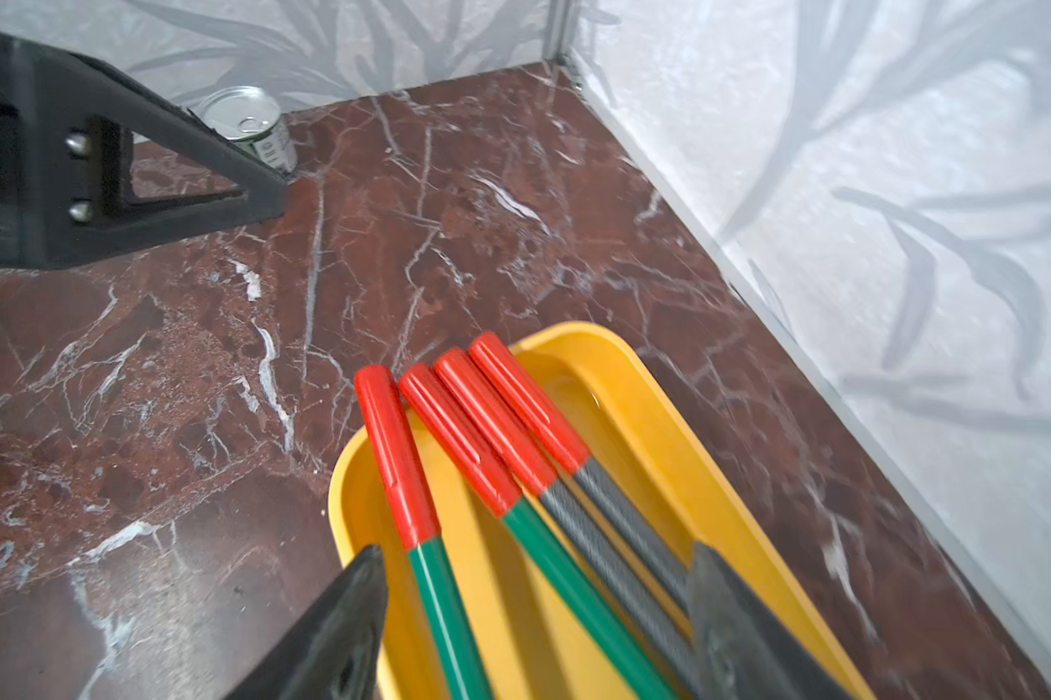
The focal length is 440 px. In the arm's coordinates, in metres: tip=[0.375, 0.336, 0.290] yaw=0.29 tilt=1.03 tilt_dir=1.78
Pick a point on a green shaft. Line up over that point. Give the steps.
Green shaft: pixel (524, 522)
Going straight down, the gripper lands at: (485, 596)
Offset right in the picture ≈ 0.020 m
Offset up in the picture ≈ 0.037 m
Picture right, in the arm's axes = (cos(yaw), sin(yaw)) = (cos(0.29), sin(0.29)) = (0.958, 0.286)
Picture up, in the arm's axes = (-sin(yaw), cos(yaw)) = (-0.286, 0.958)
Move = offset right × picture right + offset up × picture up = 0.020 × (0.958, 0.286) + 0.037 × (-0.286, 0.958) = (0.009, 0.041) m
Target = tip + move = (0.375, 0.336) + (0.009, 0.041) = (0.384, 0.377) m
Distance to move = √(0.009² + 0.041²) = 0.042 m
Lined up already (within 0.02 m)? 0.042 ≥ 0.02, so no
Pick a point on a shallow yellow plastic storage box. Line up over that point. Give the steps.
Shallow yellow plastic storage box: pixel (542, 658)
Going straight down, the gripper lands at: (485, 596)
Offset right in the picture ≈ 0.044 m
Offset up in the picture ≈ -0.035 m
Picture right, in the arm's axes = (cos(yaw), sin(yaw)) = (cos(0.29), sin(0.29)) = (0.958, 0.286)
Picture up, in the arm's axes = (-sin(yaw), cos(yaw)) = (-0.286, 0.958)
Move = offset right × picture right + offset up × picture up = 0.044 × (0.958, 0.286) + (-0.035) × (-0.286, 0.958) = (0.052, -0.021) m
Target = tip + move = (0.375, 0.336) + (0.052, -0.021) = (0.427, 0.315) m
Distance to move = √(0.052² + (-0.021)²) = 0.056 m
Lined up already (within 0.02 m)? 0.056 ≥ 0.02, so no
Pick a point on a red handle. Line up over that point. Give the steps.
Red handle: pixel (511, 379)
Going straight down, the gripper lands at: (485, 596)
Offset right in the picture ≈ 0.006 m
Offset up in the picture ≈ 0.122 m
Picture right, in the arm's axes = (cos(yaw), sin(yaw)) = (cos(0.29), sin(0.29)) = (0.958, 0.286)
Picture up, in the arm's axes = (-sin(yaw), cos(yaw)) = (-0.286, 0.958)
Move = offset right × picture right + offset up × picture up = 0.006 × (0.958, 0.286) + 0.122 × (-0.286, 0.958) = (-0.029, 0.119) m
Target = tip + move = (0.375, 0.336) + (-0.029, 0.119) = (0.346, 0.455) m
Distance to move = √((-0.029)² + 0.119²) = 0.122 m
Lined up already (within 0.02 m)? 0.122 ≥ 0.02, so no
